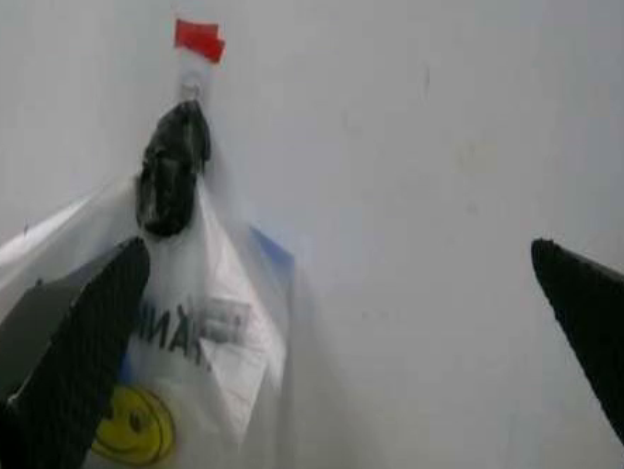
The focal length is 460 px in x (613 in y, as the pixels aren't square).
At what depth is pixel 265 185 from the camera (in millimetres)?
515

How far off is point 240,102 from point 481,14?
10.96 inches

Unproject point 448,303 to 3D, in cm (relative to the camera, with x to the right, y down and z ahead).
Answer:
(14.7, 5.6, 50.1)

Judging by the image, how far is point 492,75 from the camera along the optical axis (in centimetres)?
51.5

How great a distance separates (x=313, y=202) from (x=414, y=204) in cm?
11.1

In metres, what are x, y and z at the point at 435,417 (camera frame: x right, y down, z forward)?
(0.132, 0.147, 0.494)

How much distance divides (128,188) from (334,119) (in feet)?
0.77

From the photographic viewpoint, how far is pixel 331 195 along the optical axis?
20.16 inches

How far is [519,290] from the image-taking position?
499 mm

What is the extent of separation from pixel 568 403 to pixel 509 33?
306 mm

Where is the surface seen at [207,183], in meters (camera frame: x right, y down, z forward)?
(-0.118, -0.043, 0.515)

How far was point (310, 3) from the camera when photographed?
52.7 cm

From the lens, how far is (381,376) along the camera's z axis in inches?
19.62

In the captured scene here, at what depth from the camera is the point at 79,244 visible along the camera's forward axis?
47.5 cm

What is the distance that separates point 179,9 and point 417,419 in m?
0.44

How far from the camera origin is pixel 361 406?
0.50 m

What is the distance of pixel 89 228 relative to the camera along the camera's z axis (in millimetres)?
479

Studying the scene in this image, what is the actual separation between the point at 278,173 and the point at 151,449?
256 millimetres
